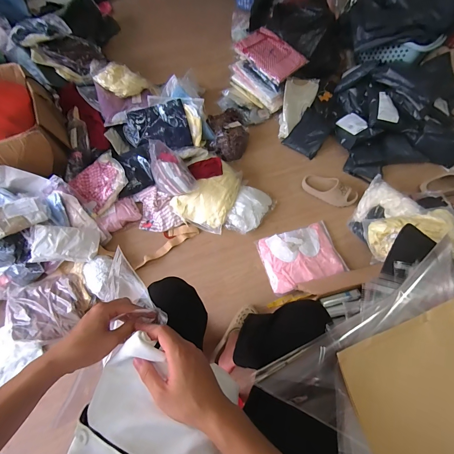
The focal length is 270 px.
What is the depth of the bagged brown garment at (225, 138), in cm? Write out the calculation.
Edge pixels: (227, 108), (227, 161)
Real size ≈ 26.6 cm
Apparent size = 161 − 108 = 53 px
Distance from the camera = focal length × real size ÷ apparent size = 270 × 26.6 ÷ 53 = 135.5 cm
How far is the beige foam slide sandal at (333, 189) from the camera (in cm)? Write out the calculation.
Edge pixels: (305, 176), (355, 202)
Real size ≈ 25.9 cm
Apparent size = √((355 − 305)² + (202 − 176)²) = 56 px
Distance from the camera = focal length × real size ÷ apparent size = 270 × 25.9 ÷ 56 = 124.9 cm
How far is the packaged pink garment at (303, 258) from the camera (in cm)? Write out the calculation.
Edge pixels: (264, 269), (332, 243)
Real size ≈ 30.2 cm
Apparent size = √((332 − 264)² + (269 − 243)²) = 73 px
Distance from the camera = focal length × real size ÷ apparent size = 270 × 30.2 ÷ 73 = 111.7 cm
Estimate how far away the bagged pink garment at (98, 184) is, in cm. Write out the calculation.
Edge pixels: (83, 201), (123, 167)
Real size ≈ 23.0 cm
Apparent size = √((123 − 83)² + (201 − 167)²) = 52 px
Distance from the camera = focal length × real size ÷ apparent size = 270 × 23.0 ÷ 52 = 119.4 cm
